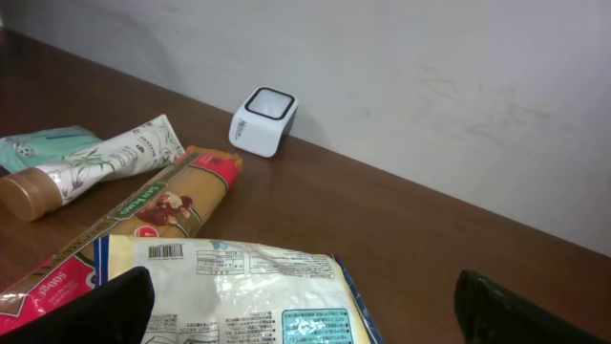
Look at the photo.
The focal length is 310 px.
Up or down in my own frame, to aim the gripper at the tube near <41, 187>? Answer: down
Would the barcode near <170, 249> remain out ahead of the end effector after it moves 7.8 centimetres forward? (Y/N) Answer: Y
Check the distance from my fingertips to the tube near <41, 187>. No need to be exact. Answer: 32 centimetres
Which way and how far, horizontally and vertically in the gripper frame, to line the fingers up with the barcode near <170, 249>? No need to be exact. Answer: 11 centimetres left, 9 centimetres down
